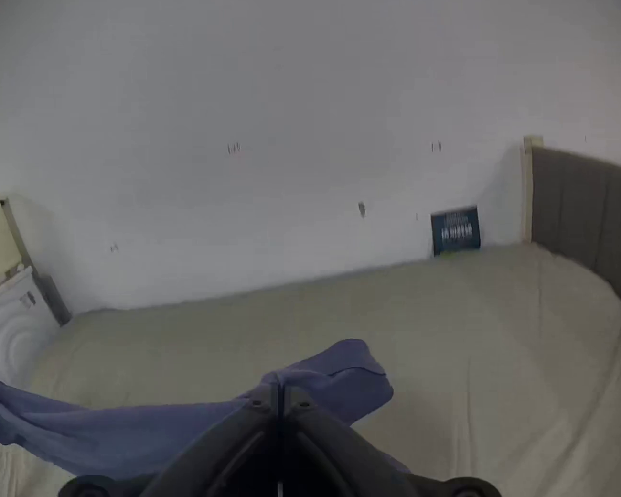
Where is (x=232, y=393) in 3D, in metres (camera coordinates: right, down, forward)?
(-0.148, 0.281, 0.462)

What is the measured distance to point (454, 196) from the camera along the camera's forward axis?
2.664ft

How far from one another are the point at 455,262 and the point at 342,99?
0.588 m

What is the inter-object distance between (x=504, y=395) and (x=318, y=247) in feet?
2.238

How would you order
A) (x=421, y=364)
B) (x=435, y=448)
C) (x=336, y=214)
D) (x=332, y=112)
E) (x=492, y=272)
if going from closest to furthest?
(x=435, y=448), (x=421, y=364), (x=492, y=272), (x=332, y=112), (x=336, y=214)

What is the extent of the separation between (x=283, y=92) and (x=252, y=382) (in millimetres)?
767

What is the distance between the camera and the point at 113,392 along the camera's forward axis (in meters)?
0.490

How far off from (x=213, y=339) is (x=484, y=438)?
64.1 centimetres

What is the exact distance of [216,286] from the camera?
96.3 cm

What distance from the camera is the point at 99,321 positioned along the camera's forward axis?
2.942 feet

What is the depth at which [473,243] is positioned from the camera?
0.847 meters

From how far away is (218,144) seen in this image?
78.1cm

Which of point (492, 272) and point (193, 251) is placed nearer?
point (492, 272)

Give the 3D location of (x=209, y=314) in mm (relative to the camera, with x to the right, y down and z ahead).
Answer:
(-318, 206, 800)

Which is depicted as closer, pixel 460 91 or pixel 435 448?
pixel 435 448

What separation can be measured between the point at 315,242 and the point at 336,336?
0.381 meters

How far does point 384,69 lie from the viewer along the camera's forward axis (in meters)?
0.687

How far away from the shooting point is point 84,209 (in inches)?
34.09

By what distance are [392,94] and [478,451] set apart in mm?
858

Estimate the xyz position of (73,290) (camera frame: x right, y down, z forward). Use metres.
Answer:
(-1.222, 0.196, 1.031)

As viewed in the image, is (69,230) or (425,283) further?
(69,230)

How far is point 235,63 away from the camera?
689mm

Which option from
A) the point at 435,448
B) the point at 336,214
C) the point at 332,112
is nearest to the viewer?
the point at 435,448
